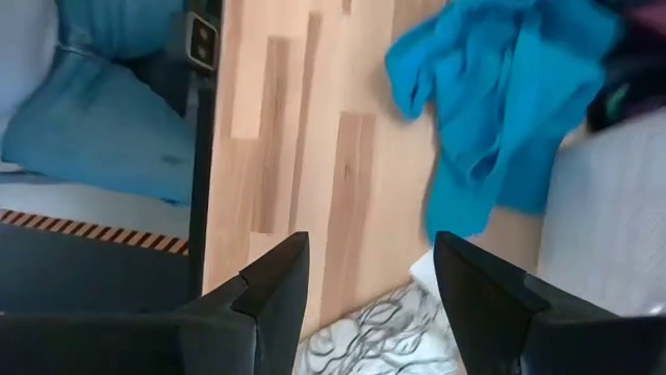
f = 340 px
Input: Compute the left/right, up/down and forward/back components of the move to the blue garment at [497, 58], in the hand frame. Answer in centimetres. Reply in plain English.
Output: The blue garment at [497, 58] is 12.5 centimeters to the right, 6.0 centimeters up and 20.4 centimeters forward.
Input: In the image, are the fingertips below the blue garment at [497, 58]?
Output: Yes.
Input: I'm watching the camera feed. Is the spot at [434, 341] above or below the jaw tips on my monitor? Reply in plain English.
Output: The spot at [434, 341] appears below the jaw tips in the frame.
